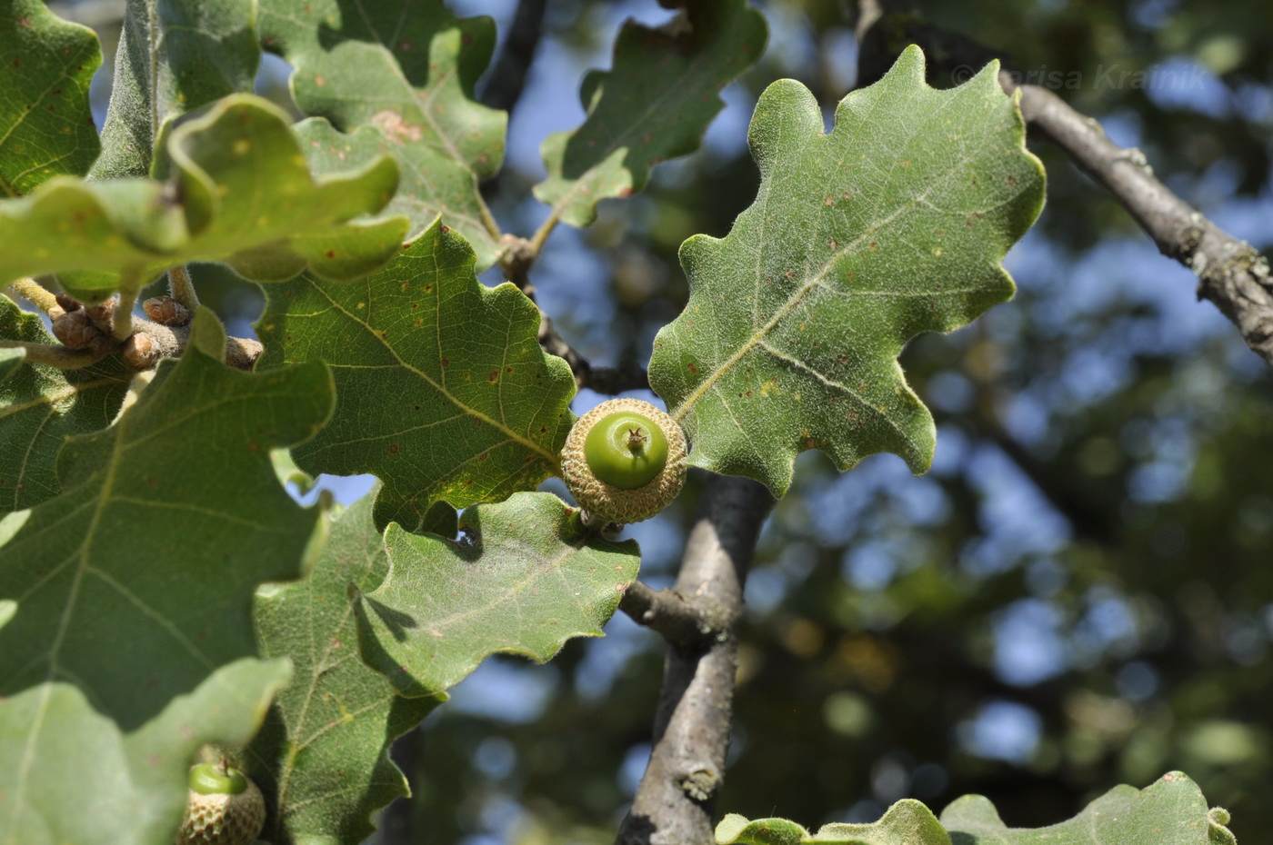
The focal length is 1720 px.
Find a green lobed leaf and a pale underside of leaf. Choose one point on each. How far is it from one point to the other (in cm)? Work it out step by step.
Green lobed leaf: at (844, 273), depth ≈ 20.5 cm
Pale underside of leaf: at (490, 591), depth ≈ 20.1 cm
Gap in the image plane ≈ 5.6 cm
Depth gap = 20.5 - 20.1 = 0.4 cm
Distance = √(gap in the image plane² + depth gap²) = √(5.6² + 0.4²) = 5.6 cm
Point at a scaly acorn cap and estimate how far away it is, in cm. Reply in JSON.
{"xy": [624, 461], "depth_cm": 20.4}
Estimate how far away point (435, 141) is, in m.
0.272
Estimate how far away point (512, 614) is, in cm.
19.7
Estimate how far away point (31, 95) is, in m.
0.210
